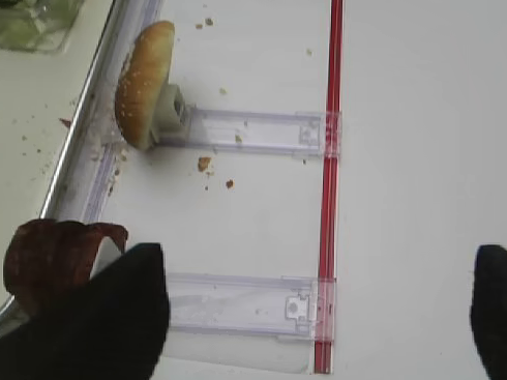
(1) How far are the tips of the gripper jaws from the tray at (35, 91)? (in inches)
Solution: 14.4 in.
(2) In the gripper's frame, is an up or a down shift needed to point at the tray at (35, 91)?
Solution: Down.
